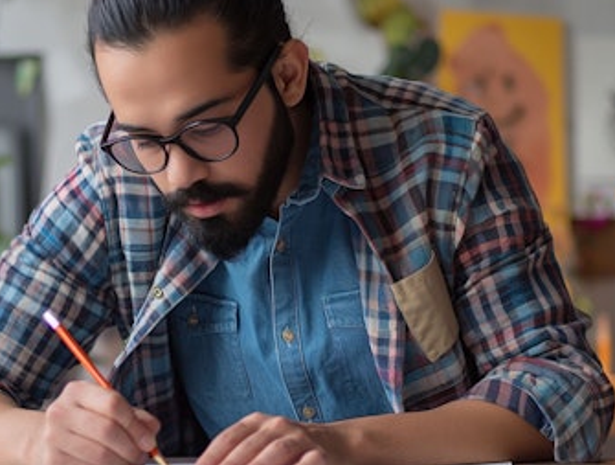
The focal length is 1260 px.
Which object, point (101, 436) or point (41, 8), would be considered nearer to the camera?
point (101, 436)

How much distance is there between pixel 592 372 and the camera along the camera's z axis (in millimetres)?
1264

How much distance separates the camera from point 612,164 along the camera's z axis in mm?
2886

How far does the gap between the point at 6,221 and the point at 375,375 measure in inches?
61.8

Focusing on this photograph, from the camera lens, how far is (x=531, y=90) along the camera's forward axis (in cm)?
289

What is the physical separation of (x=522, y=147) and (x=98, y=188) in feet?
5.25

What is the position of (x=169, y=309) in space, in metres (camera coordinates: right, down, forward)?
(-0.15, 0.09, 1.39)

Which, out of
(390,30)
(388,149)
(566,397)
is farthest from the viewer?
(390,30)

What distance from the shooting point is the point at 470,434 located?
114 cm

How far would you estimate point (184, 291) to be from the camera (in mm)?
1402

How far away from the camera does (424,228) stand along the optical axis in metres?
1.37

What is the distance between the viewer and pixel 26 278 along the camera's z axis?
1413 mm

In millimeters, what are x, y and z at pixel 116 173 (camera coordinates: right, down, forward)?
(-220, -68, 1440)

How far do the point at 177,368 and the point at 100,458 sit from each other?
48 cm

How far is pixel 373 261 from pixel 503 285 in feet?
0.49

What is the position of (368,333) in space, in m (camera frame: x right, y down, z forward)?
(0.07, 0.11, 1.40)

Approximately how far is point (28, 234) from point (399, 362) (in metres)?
0.45

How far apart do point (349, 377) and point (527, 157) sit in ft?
4.99

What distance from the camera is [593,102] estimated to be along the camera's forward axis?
2.90 metres

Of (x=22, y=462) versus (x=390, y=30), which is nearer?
(x=22, y=462)

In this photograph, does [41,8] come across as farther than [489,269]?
Yes

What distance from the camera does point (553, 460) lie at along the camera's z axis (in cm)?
123

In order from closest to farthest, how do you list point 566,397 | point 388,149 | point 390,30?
1. point 566,397
2. point 388,149
3. point 390,30
